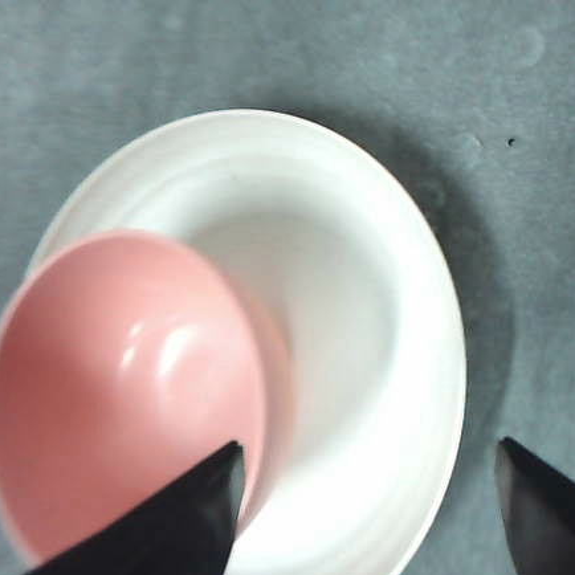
What movement along the gripper's own three axes takes its tips to the white plate at (x=296, y=212)?
=> Left 30 mm, up 23 mm, forward 143 mm
